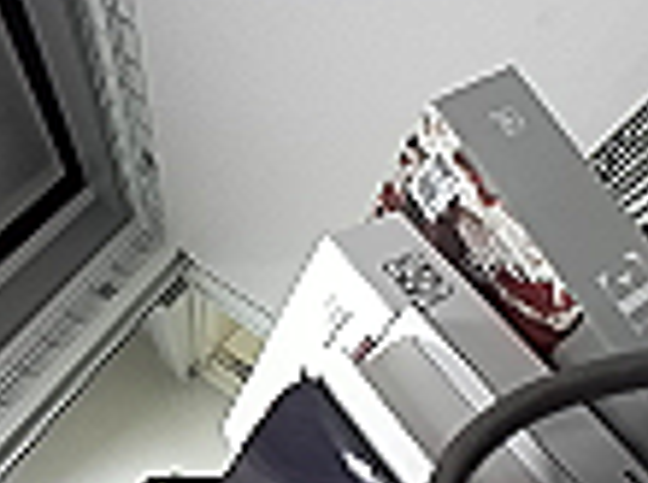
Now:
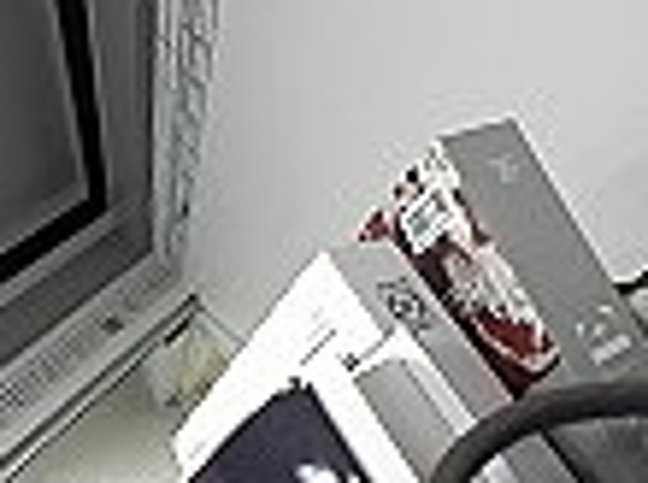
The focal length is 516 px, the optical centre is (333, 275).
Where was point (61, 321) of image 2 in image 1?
[57, 293]
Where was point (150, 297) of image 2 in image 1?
[138, 260]
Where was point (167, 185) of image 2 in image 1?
[126, 137]
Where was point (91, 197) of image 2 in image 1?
[67, 174]
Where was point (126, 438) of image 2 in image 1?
[154, 416]
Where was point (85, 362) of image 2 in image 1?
[86, 327]
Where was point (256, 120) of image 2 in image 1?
[183, 40]
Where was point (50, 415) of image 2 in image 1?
[59, 381]
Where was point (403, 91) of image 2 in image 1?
out of view
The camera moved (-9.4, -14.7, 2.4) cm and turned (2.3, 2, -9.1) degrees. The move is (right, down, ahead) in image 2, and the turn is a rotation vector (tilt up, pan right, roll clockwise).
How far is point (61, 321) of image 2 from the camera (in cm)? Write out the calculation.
In image 1: (57, 293)
Lens distortion: small
With the camera's turn undone = (57, 293) rotated by (-2.3, -2, 9.1) degrees = (32, 268)
Parallax in y = 268 − 321 = -53 px
Pixels from centre = 268 − 275 = -7 px
Depth = (focal length × move down − pixels from centre × move ahead) / parallax = (516 × (-14.7) − (-7) × 2.4) / (-53) = (-7585.2 − (-16.8)) / (-53) = -7568.4 / (-53) = 142.8 cm
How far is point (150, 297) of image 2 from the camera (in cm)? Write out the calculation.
In image 1: (138, 260)
Lens distortion: small
With the camera's turn undone = (138, 260) rotated by (-2.3, -2, 9.1) degrees = (121, 248)
Parallax in y = 248 − 297 = -49 px
Pixels from centre = 248 − 275 = -27 px
Depth = (focal length × move down − pixels from centre × move ahead) / parallax = (516 × (-14.7) − (-27) × 2.4) / (-49) = (-7585.2 − (-64.8)) / (-49) = -7520.4 / (-49) = 153.5 cm
